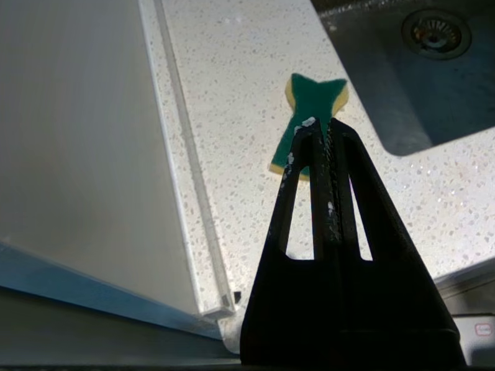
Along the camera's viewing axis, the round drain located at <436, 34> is 27.6 inches out.
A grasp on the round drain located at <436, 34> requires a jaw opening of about 4.6 inches.
